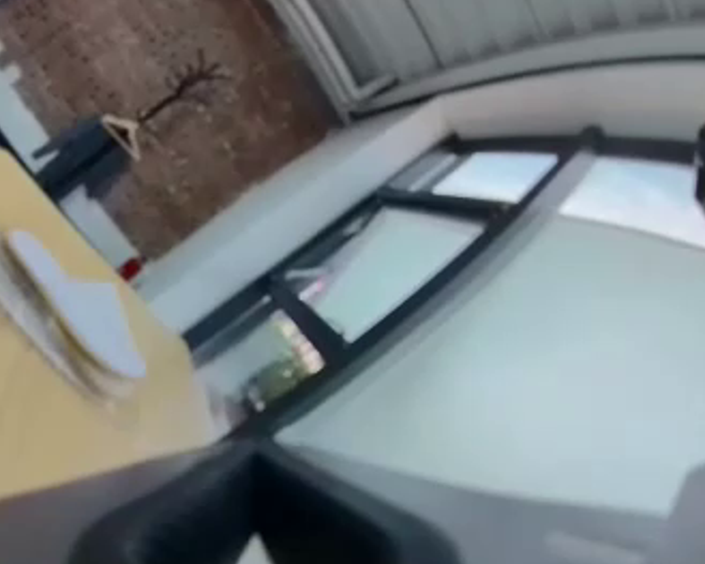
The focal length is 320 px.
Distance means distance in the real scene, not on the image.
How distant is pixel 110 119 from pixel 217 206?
43.54 inches

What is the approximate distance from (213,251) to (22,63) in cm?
226.9

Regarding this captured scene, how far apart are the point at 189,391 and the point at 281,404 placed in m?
0.414

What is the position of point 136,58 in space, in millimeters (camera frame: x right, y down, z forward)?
(-1549, -1788, 1814)

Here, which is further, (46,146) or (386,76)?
(386,76)

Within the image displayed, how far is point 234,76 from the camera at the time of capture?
2266 mm

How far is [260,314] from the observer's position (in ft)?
5.659

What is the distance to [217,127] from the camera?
231.9cm

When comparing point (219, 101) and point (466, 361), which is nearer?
point (466, 361)

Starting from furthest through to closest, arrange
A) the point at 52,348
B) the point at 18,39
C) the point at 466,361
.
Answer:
the point at 18,39, the point at 466,361, the point at 52,348

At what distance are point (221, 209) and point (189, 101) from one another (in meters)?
0.935

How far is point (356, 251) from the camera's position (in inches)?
70.69

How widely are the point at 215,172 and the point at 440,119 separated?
5.731 ft

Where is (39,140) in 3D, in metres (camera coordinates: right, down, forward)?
(-2.284, -1.138, 1.572)

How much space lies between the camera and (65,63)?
1.516 metres

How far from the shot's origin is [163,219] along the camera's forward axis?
2.288 m

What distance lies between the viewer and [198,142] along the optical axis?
2269 mm

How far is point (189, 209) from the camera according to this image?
2380 mm

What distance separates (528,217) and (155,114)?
7.623 feet

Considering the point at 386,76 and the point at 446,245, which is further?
the point at 386,76

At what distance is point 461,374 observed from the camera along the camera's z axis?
3.087 feet

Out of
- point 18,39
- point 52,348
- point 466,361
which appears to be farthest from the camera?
point 18,39

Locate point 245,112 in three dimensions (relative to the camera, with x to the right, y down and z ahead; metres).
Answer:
(-0.823, -1.433, 2.401)
